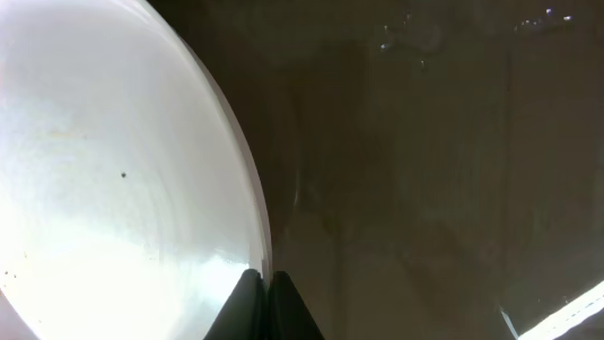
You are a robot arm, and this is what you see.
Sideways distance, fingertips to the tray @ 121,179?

Around 58mm left.

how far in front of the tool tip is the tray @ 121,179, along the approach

About 58mm.

